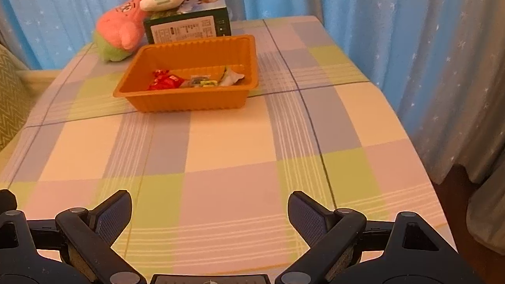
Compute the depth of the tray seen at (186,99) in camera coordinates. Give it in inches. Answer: 20.9 in
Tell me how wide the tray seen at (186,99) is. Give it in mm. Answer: 272 mm
